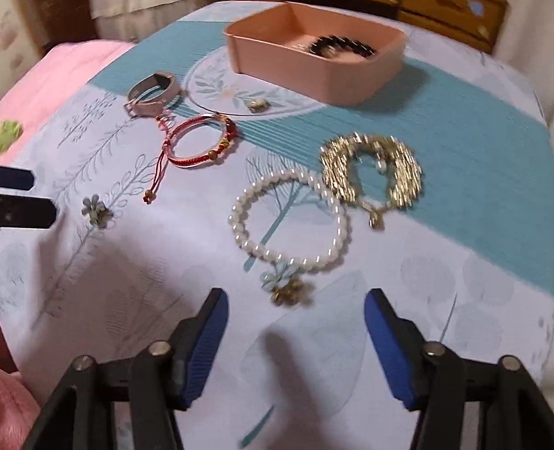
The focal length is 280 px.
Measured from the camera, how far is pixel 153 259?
0.173 m

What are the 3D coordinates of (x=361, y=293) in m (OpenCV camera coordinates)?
(0.047, 0.038, 0.148)

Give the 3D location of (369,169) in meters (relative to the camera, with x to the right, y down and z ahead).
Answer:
(0.066, -0.040, 0.190)

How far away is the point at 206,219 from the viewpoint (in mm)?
184

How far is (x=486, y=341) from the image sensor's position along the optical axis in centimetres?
12.0

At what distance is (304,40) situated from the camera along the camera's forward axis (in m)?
0.304

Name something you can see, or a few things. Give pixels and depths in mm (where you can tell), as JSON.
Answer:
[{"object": "gold bracelet", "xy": [336, 166]}, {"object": "pearl bracelet", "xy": [235, 221]}, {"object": "pink tray", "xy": [309, 70], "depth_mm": 212}]

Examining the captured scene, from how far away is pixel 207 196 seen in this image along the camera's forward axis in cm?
19.3

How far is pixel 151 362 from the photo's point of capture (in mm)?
69

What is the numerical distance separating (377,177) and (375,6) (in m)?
0.946

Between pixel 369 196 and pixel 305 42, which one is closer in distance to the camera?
pixel 369 196

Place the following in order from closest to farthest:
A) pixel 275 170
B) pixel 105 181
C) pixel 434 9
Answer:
pixel 275 170 < pixel 105 181 < pixel 434 9

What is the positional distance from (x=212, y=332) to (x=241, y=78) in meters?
0.262

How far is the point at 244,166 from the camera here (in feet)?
0.667

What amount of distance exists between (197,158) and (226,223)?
0.205 feet

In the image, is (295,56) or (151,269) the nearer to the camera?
(151,269)

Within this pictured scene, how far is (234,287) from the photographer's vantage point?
159 millimetres

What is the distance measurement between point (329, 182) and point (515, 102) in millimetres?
286
